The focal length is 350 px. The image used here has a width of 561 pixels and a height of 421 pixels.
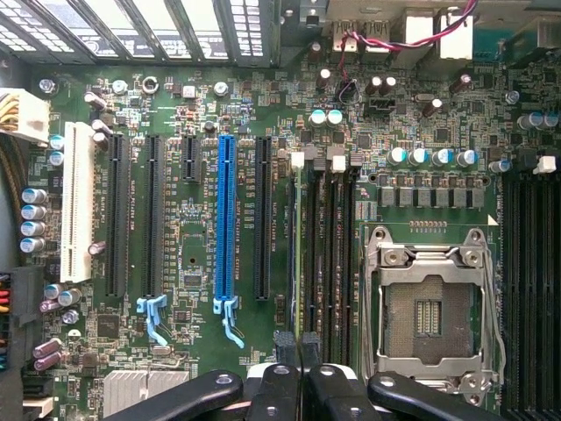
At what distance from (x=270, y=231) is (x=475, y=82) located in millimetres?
151

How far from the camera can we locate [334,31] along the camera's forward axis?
7.34 inches

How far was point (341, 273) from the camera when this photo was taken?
19.7cm

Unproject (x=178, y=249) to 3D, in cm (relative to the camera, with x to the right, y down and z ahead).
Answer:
(-5.8, 2.0, 19.9)

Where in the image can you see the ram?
(296, 262)

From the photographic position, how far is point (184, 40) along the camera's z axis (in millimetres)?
175

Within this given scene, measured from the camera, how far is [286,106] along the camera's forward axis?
0.201 m

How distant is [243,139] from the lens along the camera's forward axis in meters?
0.200

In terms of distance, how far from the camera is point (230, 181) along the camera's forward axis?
0.191 m

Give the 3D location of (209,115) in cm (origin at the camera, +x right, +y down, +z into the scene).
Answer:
(-4.1, -5.8, 20.1)

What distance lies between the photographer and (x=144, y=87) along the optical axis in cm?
19.9

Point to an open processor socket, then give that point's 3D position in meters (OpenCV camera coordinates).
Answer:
[429, 306], at (0.086, 0.053, 0.197)

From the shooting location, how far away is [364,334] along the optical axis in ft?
0.645

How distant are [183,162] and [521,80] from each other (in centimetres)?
20.5

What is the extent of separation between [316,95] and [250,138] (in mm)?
47

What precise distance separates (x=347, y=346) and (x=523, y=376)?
0.103 metres
